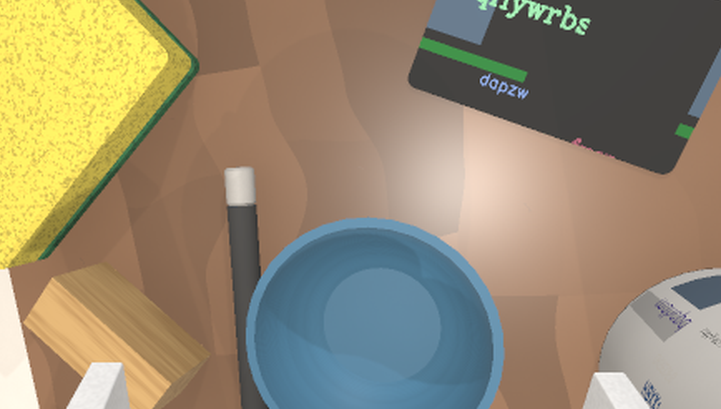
| measured depth of the sponge at <39, 95> | 21.3 cm |
| dist the sponge at <39, 95> to the pen at <243, 290> | 9.5 cm |
| depth of the spot at <135, 95> | 20.7 cm |
| range to the block at <117, 331> | 20.9 cm |
